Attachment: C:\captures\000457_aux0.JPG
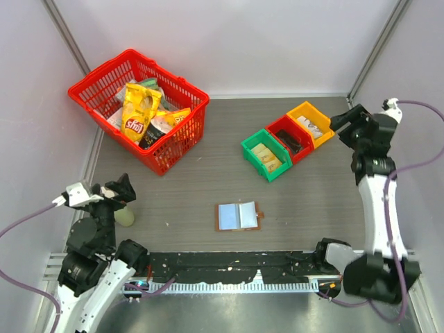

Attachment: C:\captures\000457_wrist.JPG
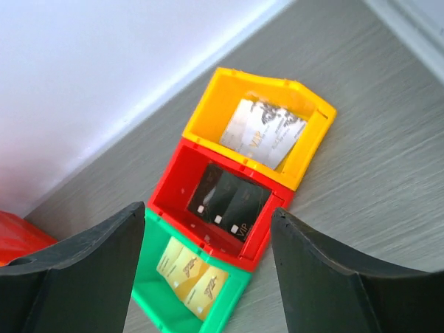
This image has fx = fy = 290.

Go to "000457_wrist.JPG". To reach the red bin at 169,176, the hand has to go left.
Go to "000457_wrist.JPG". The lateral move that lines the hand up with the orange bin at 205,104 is 7 millimetres to the left.
